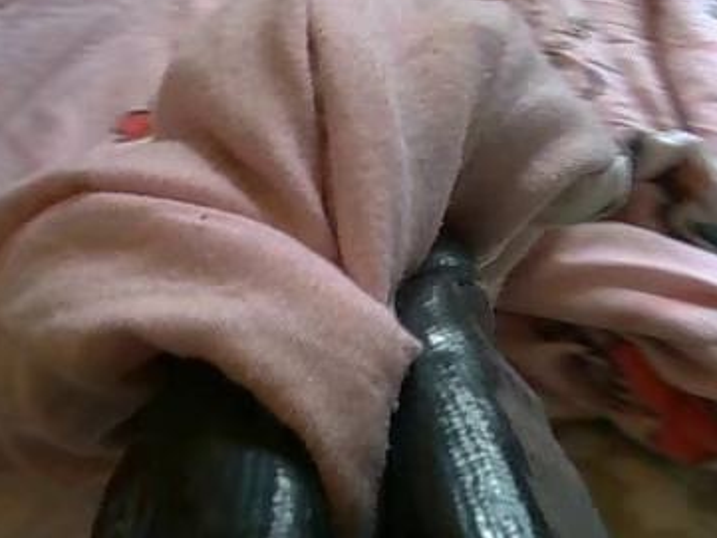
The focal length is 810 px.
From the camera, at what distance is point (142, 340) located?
0.200 ft

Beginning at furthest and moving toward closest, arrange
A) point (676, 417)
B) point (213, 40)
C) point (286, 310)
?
1. point (676, 417)
2. point (213, 40)
3. point (286, 310)

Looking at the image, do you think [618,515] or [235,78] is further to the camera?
[618,515]

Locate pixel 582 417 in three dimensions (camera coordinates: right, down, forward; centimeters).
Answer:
(9.6, 6.4, 35.1)

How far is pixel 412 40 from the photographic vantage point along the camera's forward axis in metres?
0.091

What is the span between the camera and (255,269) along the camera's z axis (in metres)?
0.064

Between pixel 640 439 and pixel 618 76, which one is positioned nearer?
pixel 640 439

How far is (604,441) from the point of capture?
13.83 inches

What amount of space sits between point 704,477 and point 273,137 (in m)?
0.325

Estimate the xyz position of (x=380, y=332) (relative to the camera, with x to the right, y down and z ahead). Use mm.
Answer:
(1, 5, 63)

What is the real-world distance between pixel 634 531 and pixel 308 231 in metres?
0.303

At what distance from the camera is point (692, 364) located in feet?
1.023

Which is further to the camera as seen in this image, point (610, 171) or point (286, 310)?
point (610, 171)

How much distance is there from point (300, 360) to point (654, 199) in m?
0.318

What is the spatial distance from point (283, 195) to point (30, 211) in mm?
27

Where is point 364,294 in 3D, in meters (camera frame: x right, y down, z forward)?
(0.000, 0.002, 0.065)

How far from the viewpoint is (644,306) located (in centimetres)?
31.2

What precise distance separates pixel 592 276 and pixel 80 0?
0.408m

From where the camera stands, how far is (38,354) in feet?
0.210

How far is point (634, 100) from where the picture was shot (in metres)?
0.460

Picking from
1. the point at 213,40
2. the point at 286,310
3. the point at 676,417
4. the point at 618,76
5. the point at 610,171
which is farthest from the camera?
the point at 618,76

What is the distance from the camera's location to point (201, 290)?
0.207 feet

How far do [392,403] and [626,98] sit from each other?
0.439 m
